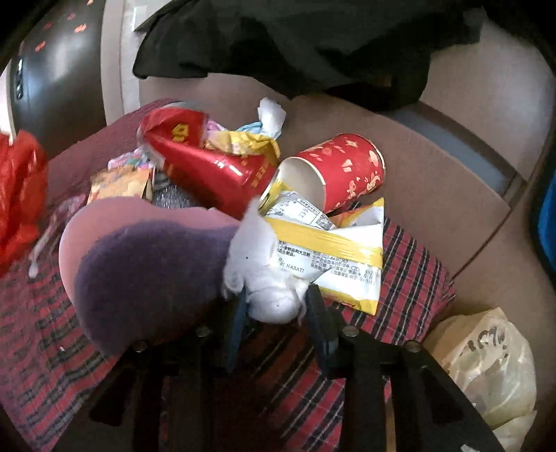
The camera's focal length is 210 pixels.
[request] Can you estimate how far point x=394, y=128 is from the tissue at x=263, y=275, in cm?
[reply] 16.5 cm
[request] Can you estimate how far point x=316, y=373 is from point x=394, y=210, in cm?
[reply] 16.5 cm
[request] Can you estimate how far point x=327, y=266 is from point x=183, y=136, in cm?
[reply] 11.8 cm
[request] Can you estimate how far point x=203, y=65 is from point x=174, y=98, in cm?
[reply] 16.7 cm
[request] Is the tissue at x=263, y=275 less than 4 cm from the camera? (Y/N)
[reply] N
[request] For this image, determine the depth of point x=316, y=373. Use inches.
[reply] 3.9 in
